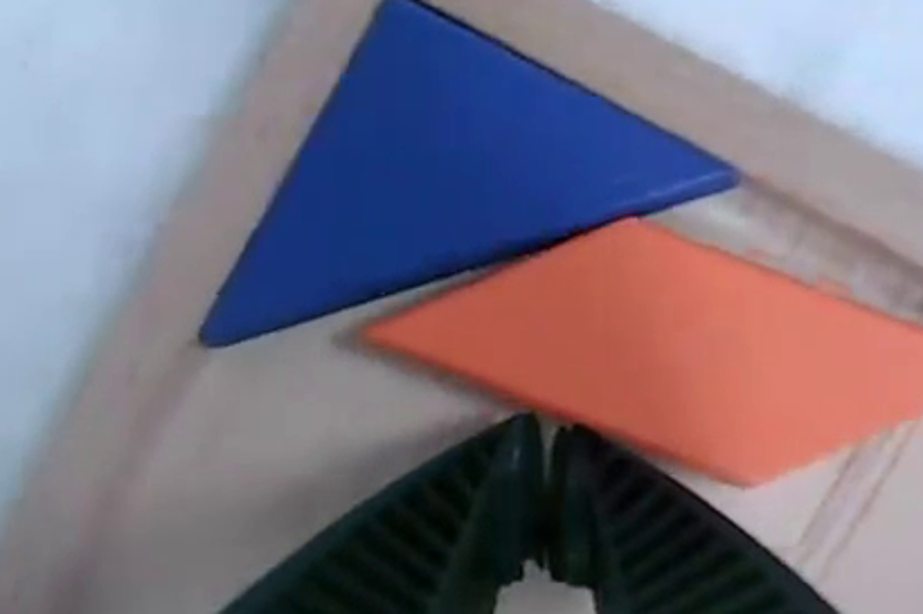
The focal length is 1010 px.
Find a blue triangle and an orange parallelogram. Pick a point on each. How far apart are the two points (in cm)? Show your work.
Blue triangle: at (453, 158), depth ≈ 12.0 cm
Orange parallelogram: at (638, 333), depth ≈ 11.9 cm
Offset in the image plane ≈ 3.0 cm
Depth offset = 12.0 - 11.9 = 0.1 cm
Distance = sqrt(offset in the image plane^2 + depth offset^2) = sqrt(3.0^2 + 0.1^2) = 3.0 cm
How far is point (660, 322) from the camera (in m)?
0.119
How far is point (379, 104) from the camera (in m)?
0.121
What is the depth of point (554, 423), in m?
0.127
